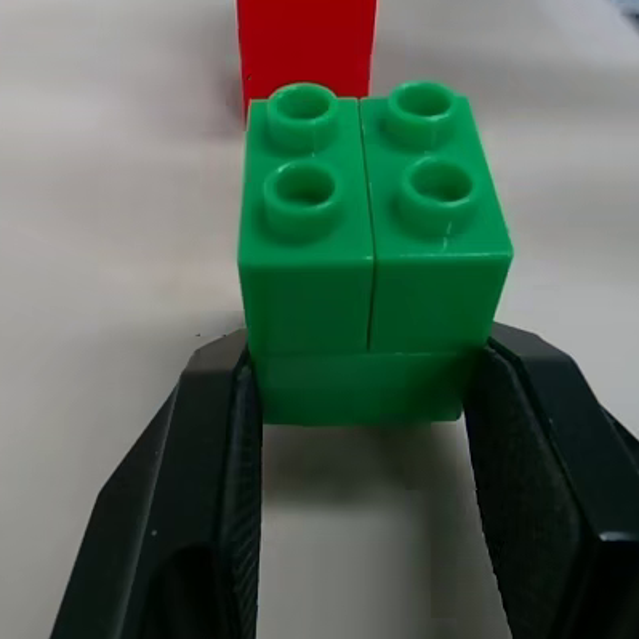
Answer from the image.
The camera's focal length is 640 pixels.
Physically, the green cube at pixel (442,242) is about 3.9 cm in length.
The true width of the green cube at pixel (442,242) is 1.6 cm.
